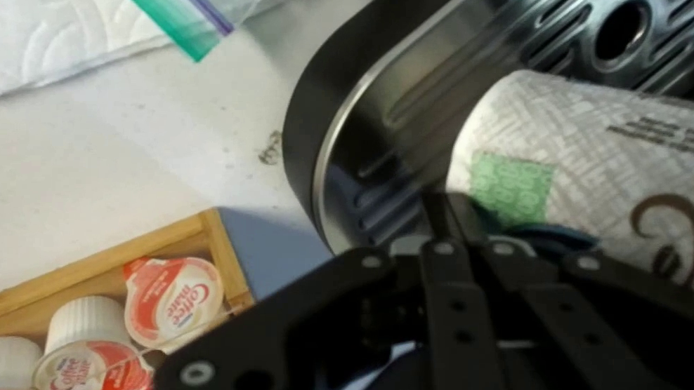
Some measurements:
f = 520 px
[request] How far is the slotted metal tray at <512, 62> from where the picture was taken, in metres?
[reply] 0.18 m, roughly.
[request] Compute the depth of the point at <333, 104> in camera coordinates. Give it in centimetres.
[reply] The depth is 17 cm.
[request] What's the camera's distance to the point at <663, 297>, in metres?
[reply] Estimated at 0.11 m.
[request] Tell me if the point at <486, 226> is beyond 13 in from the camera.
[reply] No.
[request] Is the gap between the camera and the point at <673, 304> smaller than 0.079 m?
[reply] No.
